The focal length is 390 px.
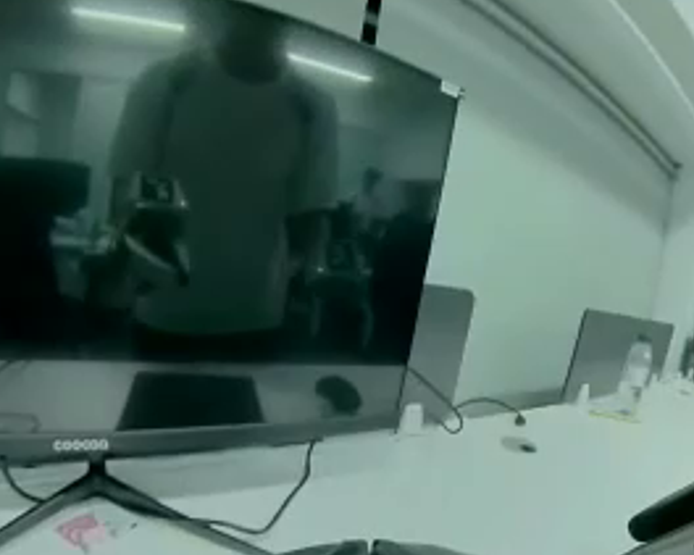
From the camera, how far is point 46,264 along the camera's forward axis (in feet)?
0.80

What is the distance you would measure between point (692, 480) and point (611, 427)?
241mm

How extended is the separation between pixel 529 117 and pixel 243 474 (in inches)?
45.46

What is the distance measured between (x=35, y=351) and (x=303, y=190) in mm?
239

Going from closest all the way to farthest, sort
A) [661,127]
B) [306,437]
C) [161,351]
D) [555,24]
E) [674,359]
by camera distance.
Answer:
[161,351], [306,437], [555,24], [661,127], [674,359]

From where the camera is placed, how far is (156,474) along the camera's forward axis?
0.40 metres

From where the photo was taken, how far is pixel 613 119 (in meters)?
1.31

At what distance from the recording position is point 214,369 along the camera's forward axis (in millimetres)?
312

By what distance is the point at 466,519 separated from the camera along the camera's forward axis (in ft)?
1.32

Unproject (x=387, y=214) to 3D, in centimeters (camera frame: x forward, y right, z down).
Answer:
(36.6, 3.7, -5.9)

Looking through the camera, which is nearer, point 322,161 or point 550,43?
point 322,161

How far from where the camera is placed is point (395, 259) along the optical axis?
379 mm

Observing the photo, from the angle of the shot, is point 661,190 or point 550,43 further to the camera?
point 661,190

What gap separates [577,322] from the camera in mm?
1322

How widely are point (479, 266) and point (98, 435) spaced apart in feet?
3.12

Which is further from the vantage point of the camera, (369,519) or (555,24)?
(555,24)

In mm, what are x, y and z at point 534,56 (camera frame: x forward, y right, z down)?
(1061, 542, -669)

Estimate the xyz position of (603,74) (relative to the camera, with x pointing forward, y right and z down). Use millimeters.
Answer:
(1151, 841, -708)

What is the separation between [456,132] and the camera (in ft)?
3.10

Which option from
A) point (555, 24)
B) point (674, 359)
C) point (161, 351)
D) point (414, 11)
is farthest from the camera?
point (674, 359)

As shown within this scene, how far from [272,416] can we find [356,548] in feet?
0.89

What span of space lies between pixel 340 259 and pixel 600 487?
1.792 feet

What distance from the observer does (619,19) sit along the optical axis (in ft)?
3.09
